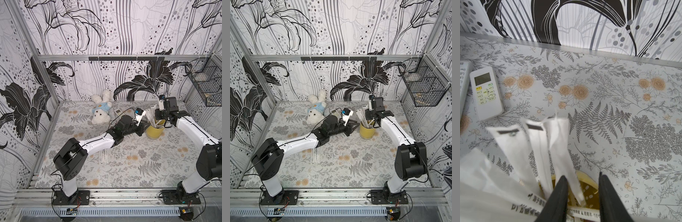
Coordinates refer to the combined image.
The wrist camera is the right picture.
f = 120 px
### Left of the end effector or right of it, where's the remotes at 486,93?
left

